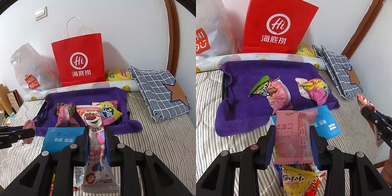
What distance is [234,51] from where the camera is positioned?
0.315m

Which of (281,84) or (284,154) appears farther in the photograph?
(281,84)

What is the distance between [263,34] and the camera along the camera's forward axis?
0.991 ft

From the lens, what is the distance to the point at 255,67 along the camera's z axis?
12.31 inches

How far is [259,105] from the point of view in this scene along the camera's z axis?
9.77 inches

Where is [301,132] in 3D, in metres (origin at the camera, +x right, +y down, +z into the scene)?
(0.008, 0.037, 0.104)

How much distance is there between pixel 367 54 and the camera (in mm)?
526

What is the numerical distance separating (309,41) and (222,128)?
0.578 metres

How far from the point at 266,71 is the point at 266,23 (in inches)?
6.78

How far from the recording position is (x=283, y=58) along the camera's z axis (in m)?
0.357

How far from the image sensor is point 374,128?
0.142 m

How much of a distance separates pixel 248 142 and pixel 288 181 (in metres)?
0.117

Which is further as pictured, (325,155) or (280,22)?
(280,22)

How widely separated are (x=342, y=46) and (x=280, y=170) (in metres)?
0.794

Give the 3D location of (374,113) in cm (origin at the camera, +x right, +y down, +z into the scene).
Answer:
(14.6, 2.6, 14.0)

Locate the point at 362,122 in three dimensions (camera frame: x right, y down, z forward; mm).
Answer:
(314, 107, 377)

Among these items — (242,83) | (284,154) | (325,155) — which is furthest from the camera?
(242,83)

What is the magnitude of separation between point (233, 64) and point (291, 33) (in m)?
0.234

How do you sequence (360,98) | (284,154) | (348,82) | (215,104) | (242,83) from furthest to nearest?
1. (348,82)
2. (242,83)
3. (215,104)
4. (360,98)
5. (284,154)

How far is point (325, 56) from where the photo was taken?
0.477 meters

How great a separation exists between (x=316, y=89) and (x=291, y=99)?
0.076 m

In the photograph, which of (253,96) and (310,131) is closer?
(310,131)

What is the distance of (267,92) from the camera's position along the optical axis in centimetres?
23.3
